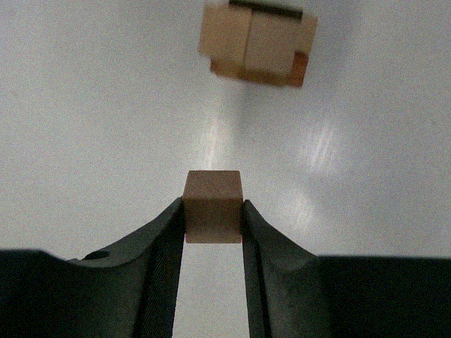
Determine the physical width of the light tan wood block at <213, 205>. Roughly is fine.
About 3 centimetres.
